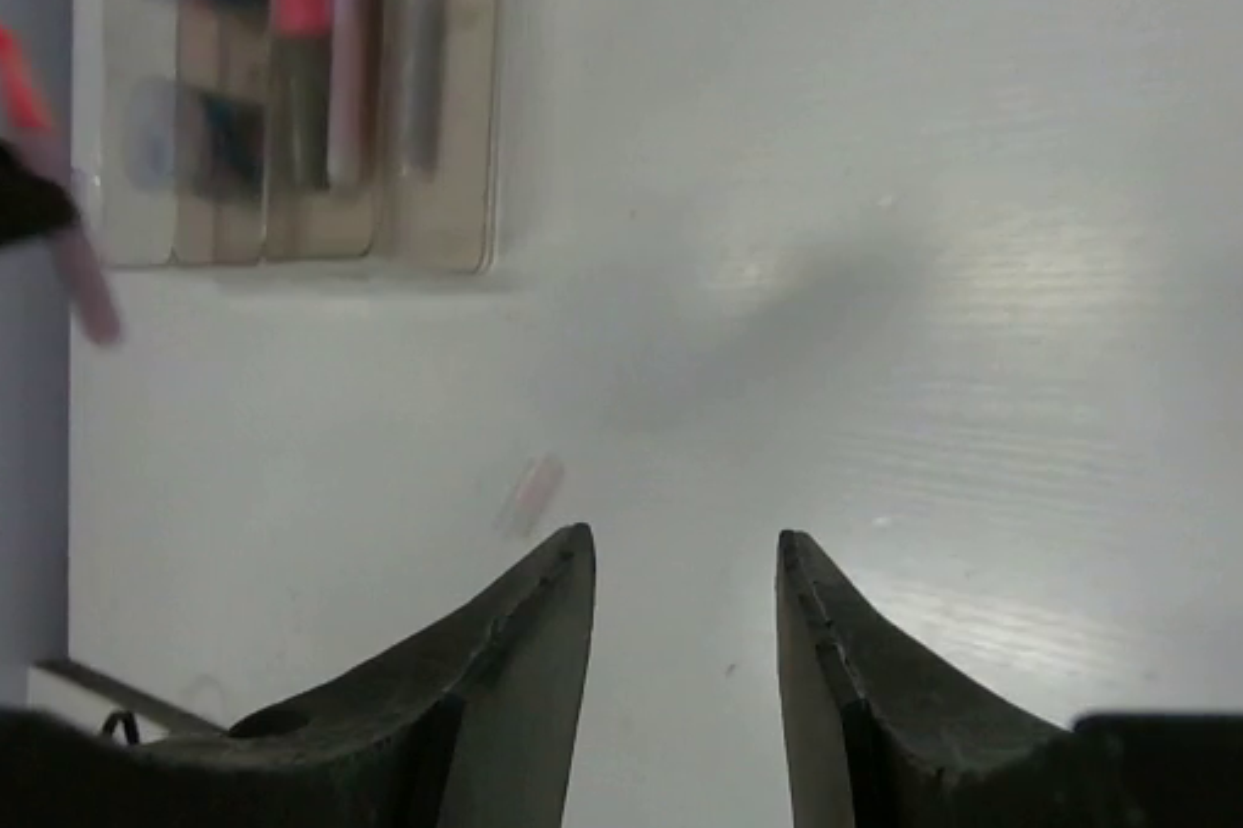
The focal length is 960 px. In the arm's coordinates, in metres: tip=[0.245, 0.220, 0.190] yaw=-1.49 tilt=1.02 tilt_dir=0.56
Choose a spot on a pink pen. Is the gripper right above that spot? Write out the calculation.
Pink pen: pixel (42, 152)
Where the gripper would land: (1054, 486)
Offset right in the picture ≈ -0.196 m
Offset up in the picture ≈ 0.089 m
Picture right, in the arm's axes = (cos(yaw), sin(yaw)) = (cos(-1.49), sin(-1.49)) = (0.081, -0.997)
Picture up, in the arm's axes = (-sin(yaw), cos(yaw)) = (0.997, 0.081)
Move = offset right × picture right + offset up × picture up = -0.196 × (0.081, -0.997) + 0.089 × (0.997, 0.081) = (0.073, 0.203) m
Target = tip + move = (0.245, 0.220) + (0.073, 0.203) = (0.318, 0.423) m
Distance to move = √(0.073² + 0.203²) = 0.216 m
Lined up (within 0.02 m)? 0.216 ≥ 0.02, so no
